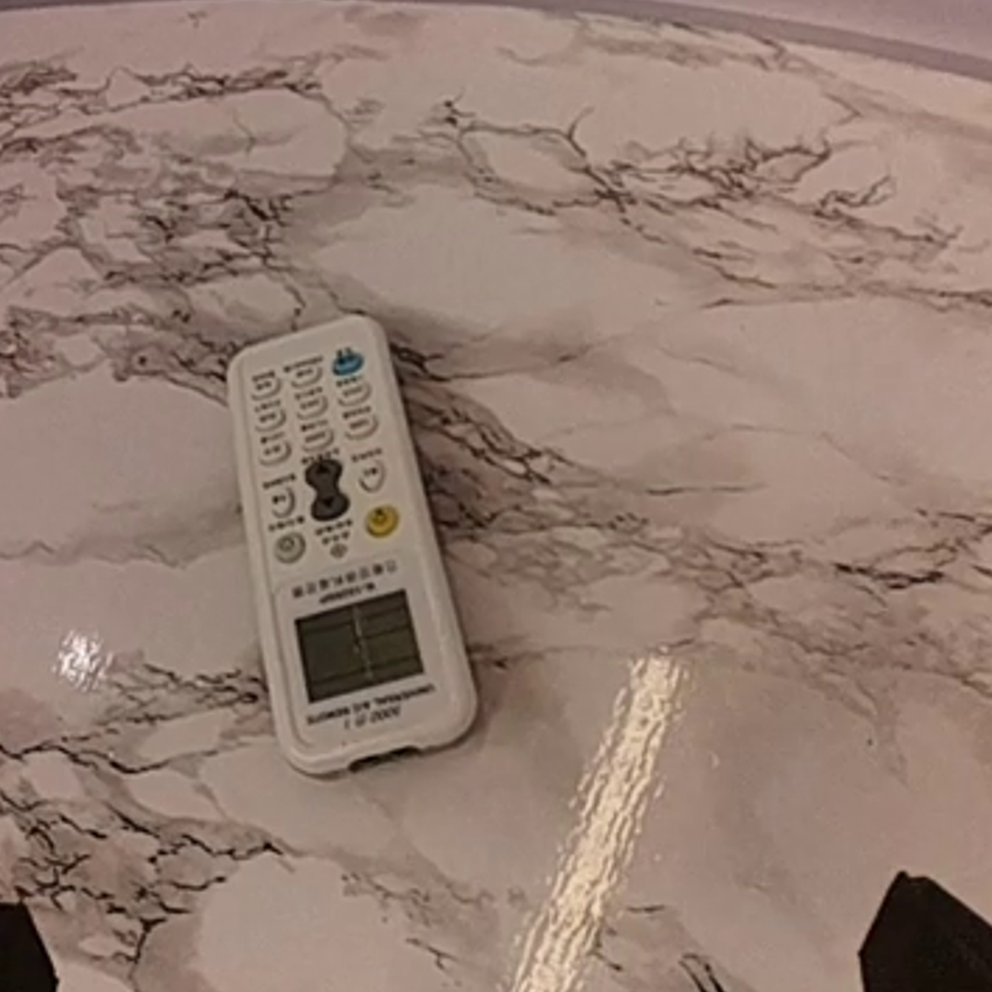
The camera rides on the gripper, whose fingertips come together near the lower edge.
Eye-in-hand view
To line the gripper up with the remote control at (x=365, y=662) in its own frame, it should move 20 millimeters to the left and 55 millimeters down.
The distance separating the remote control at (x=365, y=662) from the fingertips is 137 millimeters.
